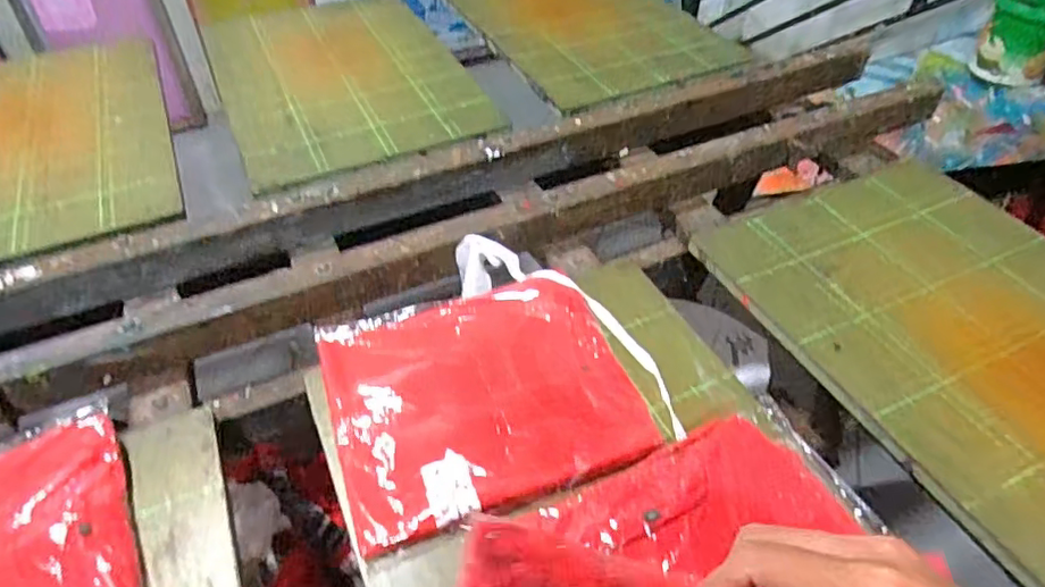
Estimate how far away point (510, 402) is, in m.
0.639
